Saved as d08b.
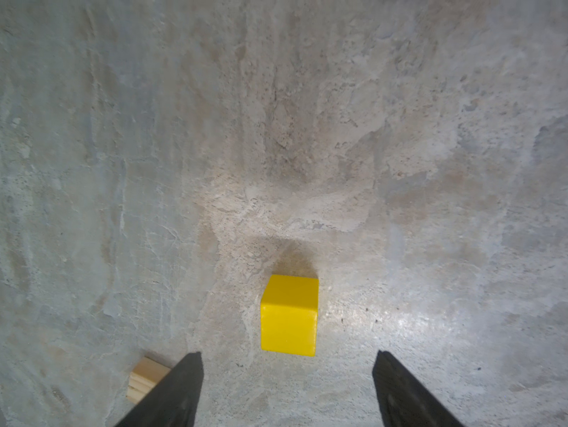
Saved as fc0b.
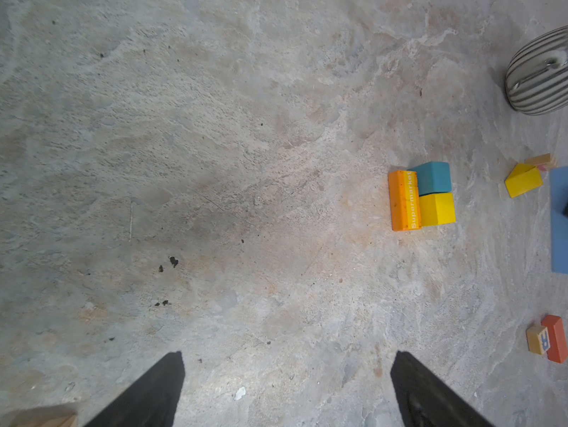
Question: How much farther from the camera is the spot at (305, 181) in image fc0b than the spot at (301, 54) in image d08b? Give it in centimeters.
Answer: 9.5

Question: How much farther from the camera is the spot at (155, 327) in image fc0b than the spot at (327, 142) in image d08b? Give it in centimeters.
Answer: 2.8

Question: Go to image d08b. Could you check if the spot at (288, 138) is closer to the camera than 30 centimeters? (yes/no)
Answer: yes

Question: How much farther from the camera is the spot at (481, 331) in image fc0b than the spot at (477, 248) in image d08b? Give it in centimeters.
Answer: 17.1

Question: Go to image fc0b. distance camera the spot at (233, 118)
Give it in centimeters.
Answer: 19.4

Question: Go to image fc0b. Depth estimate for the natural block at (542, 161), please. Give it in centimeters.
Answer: 37.0

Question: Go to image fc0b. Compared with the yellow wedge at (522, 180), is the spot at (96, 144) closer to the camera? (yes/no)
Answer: yes

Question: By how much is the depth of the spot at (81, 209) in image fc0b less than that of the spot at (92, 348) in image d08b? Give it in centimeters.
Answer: 4.4

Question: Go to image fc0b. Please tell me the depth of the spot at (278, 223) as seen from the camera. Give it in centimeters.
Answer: 19.9

